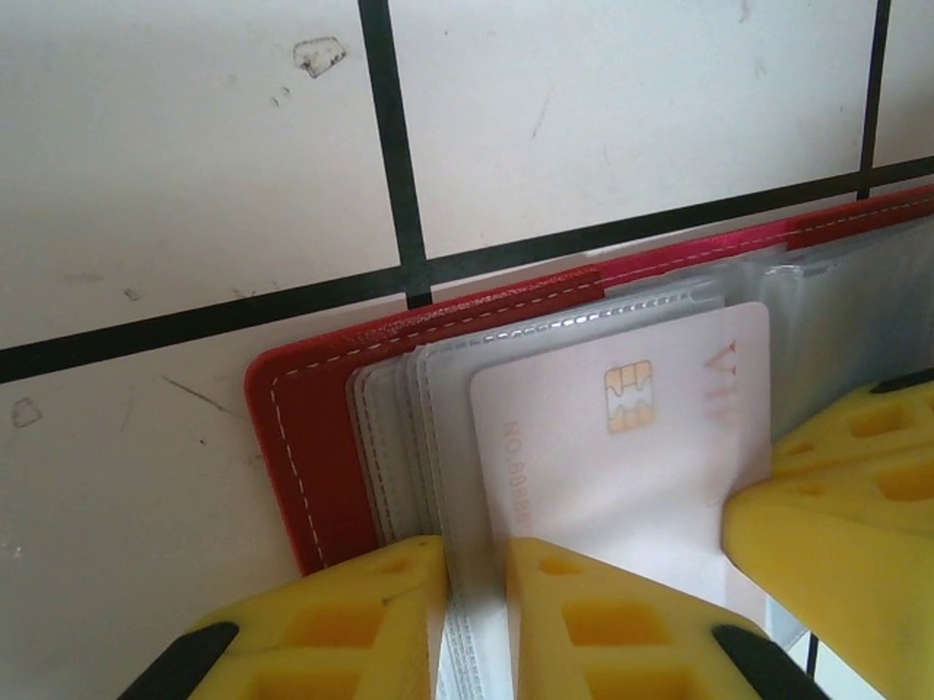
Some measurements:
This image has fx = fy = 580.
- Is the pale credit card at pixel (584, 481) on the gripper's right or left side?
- right
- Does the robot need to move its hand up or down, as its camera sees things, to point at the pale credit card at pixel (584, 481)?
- up
